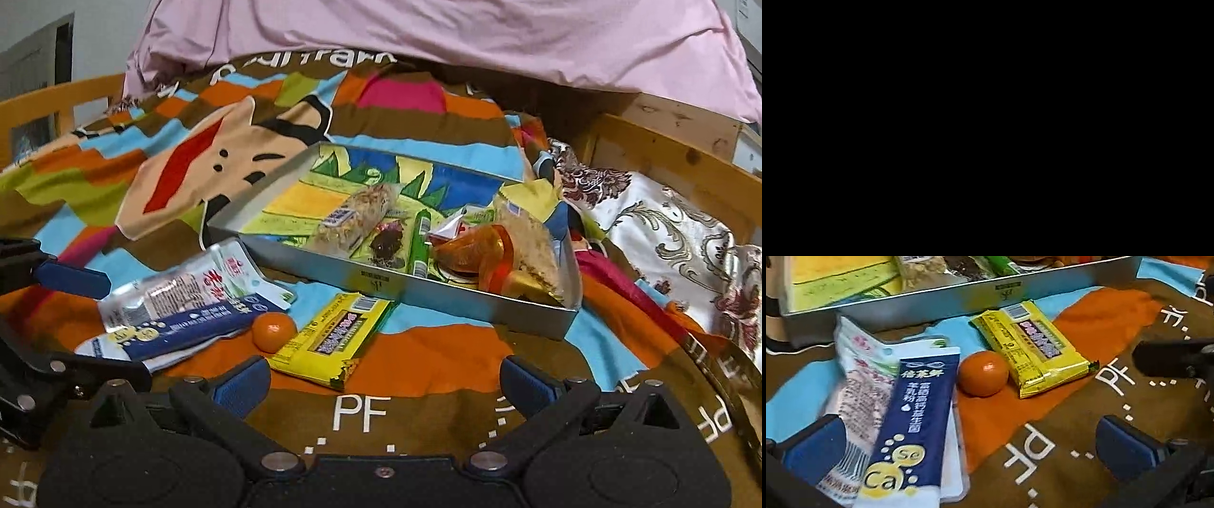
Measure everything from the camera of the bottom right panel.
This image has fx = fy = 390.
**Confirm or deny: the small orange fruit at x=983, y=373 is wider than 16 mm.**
yes

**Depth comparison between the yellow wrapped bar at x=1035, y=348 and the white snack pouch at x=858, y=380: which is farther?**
yellow wrapped bar

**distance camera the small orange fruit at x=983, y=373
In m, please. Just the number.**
0.255

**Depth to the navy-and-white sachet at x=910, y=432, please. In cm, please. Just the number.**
20.5

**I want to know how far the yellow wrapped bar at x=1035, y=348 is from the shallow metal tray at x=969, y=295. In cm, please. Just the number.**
7.5

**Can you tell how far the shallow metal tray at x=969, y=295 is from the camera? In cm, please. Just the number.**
31.8

